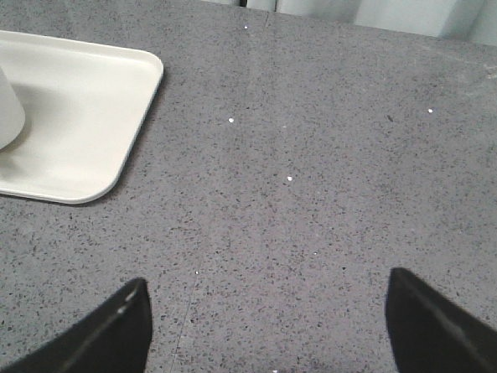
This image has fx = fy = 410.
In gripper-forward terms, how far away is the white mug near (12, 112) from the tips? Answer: 29.7 centimetres.
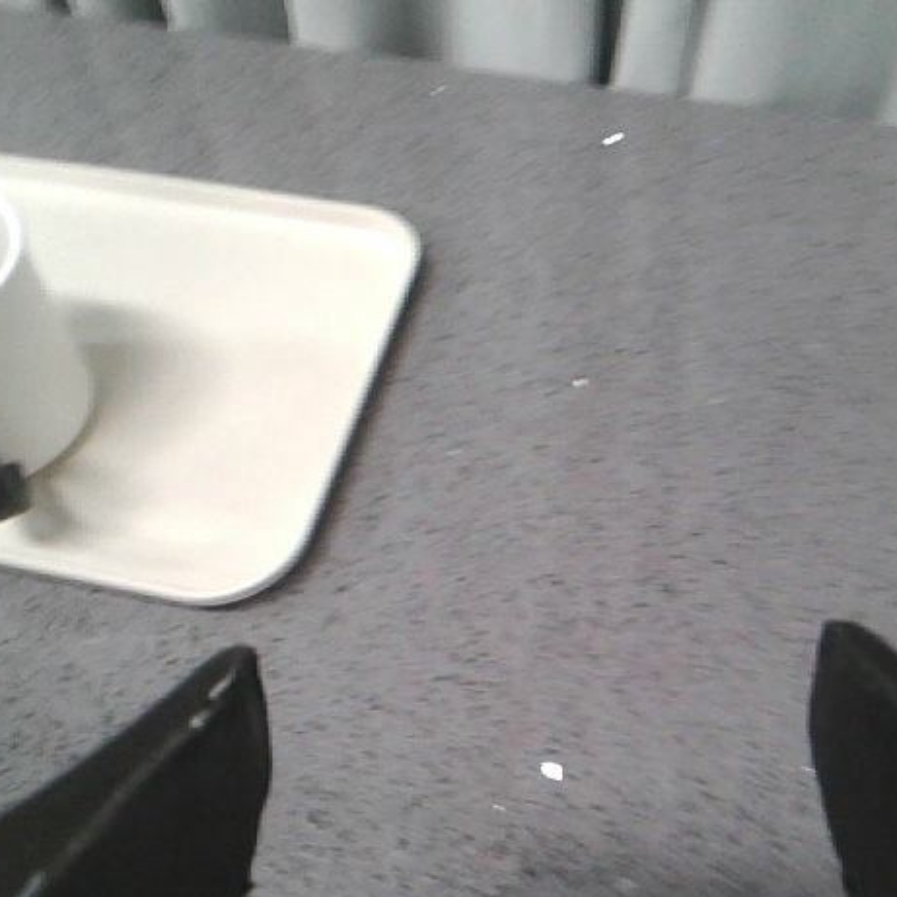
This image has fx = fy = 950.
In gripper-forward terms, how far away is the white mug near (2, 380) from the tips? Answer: 23.0 centimetres.
